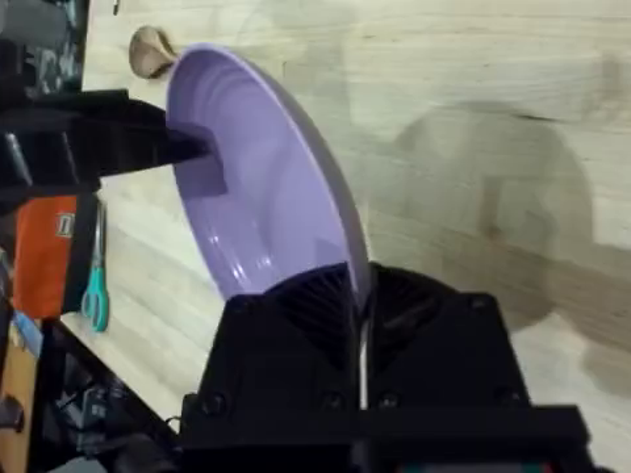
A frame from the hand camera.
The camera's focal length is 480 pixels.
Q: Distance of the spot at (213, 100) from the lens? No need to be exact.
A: About 23 cm
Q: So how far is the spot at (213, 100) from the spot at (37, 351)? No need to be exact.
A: About 149 cm
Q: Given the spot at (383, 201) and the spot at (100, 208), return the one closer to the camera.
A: The spot at (383, 201)
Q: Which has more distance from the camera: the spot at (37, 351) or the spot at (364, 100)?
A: The spot at (37, 351)
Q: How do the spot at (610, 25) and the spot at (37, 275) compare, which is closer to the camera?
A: The spot at (610, 25)
